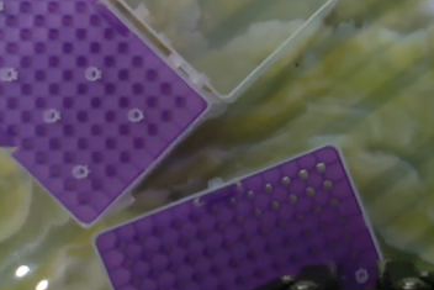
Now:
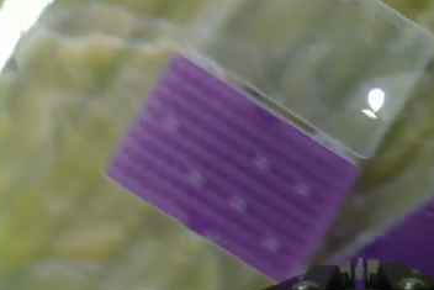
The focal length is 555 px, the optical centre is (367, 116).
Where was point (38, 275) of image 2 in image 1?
out of view
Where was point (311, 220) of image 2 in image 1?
[139, 155]
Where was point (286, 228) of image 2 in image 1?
[107, 159]
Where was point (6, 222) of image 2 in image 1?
out of view
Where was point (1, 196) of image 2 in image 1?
out of view
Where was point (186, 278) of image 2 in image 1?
out of view
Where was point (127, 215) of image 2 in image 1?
out of view
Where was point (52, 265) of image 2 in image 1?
out of view
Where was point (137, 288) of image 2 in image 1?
out of view
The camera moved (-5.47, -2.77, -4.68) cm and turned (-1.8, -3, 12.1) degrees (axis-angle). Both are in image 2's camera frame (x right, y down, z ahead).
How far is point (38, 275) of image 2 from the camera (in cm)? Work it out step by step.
Match in image 1: out of view, so can't triangulate
Depth by eye ≈ 35.9 cm
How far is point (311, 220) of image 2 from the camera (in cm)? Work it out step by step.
Match in image 1: (139, 155)
Lens distortion: small
Without the rotation = (139, 155) rotated by (1.8, 3, -12.1) degrees = (184, 180)
Parallax in x = 184 − 311 = -127 px
Pixels from centre = 184 − 367 = -183 px
Depth = (focal length × move right − pixels from centre × move ahead) / parallax = (555 × (-5.47) − (-183) × (-4.68)) / (-127) = (-3035.85 − 856.44) / (-127) = -3892.29 / (-127) = 30.6 cm
